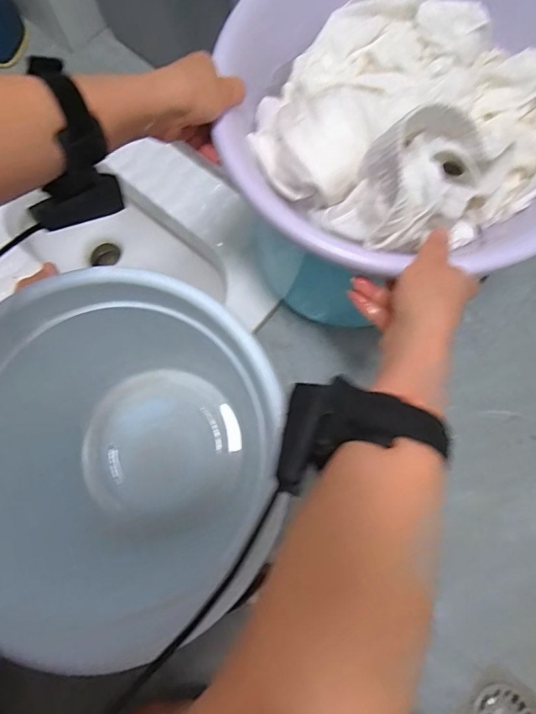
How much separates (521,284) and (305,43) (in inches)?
19.19

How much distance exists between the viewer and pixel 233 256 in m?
0.72

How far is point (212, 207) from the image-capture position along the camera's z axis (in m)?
0.73

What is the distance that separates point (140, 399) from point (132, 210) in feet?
1.20

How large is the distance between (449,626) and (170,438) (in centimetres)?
44.0

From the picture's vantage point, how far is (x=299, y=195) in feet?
1.39

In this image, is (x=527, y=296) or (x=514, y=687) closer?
(x=514, y=687)

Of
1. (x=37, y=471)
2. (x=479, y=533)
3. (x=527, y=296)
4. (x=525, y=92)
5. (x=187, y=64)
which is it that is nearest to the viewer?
(x=187, y=64)

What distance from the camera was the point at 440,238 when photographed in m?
0.35

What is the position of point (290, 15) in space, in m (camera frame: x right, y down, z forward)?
(0.021, -0.343, 0.436)

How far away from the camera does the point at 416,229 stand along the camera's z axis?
1.211ft

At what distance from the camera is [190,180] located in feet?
2.46

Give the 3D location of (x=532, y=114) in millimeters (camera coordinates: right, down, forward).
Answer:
(246, -228, 421)

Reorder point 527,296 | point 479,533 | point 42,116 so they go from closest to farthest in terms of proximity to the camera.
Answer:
point 42,116 → point 479,533 → point 527,296

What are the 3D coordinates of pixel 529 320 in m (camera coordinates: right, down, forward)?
(0.399, -0.059, 0.706)

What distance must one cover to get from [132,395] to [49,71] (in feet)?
1.47

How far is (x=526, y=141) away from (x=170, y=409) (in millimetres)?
520

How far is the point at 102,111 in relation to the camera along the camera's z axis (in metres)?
0.29

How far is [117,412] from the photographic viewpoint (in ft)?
2.10

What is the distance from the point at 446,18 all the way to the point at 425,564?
1.692 ft

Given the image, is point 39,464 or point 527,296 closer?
point 39,464

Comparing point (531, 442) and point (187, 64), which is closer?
point (187, 64)

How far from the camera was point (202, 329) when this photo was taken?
437mm
